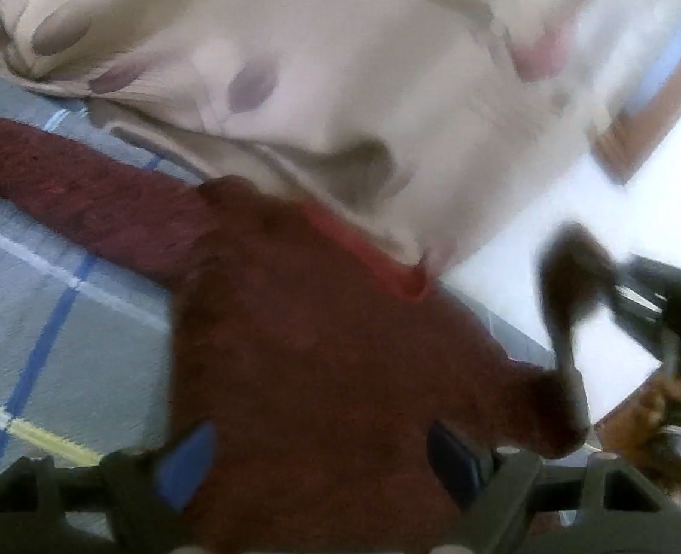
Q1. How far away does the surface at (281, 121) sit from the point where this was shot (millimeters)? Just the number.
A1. 522

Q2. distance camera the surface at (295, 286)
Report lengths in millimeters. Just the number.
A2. 350

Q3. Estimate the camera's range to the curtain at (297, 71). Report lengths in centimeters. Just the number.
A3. 51.5

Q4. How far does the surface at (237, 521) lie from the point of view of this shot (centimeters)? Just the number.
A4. 18.0

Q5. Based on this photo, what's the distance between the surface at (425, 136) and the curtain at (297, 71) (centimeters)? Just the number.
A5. 17.7

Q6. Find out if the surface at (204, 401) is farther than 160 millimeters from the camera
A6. Yes

